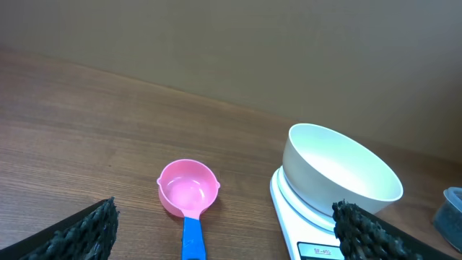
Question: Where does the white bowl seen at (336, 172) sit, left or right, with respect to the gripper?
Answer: Right.

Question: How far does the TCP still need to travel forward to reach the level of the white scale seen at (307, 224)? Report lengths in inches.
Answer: Approx. 5.9 in.

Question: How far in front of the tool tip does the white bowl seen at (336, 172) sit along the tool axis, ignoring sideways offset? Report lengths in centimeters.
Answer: Approx. 26.0 cm.

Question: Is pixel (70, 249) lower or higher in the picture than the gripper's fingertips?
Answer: Lower.

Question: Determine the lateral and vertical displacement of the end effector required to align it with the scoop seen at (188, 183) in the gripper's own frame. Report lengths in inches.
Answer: Left 2.3 in; down 5.4 in.

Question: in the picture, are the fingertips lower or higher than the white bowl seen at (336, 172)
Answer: Lower.

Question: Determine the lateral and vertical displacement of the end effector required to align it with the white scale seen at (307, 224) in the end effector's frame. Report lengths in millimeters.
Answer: Right 100 mm; down 175 mm.

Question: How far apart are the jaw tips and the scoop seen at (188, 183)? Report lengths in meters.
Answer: Approx. 0.239 m.

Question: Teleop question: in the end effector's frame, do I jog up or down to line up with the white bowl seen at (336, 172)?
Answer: Down.

